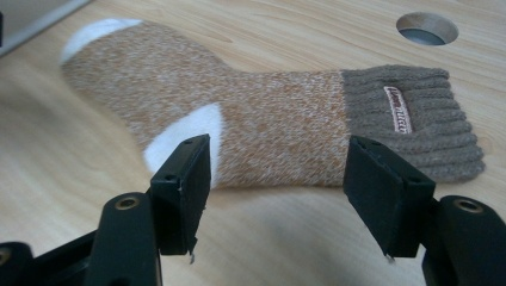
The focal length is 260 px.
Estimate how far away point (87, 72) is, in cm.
20.8
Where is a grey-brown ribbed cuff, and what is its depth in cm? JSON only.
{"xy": [405, 112], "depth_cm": 15.8}
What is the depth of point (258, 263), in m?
0.14
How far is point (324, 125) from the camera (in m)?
0.17
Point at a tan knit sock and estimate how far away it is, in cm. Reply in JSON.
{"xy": [279, 118], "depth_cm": 17.1}
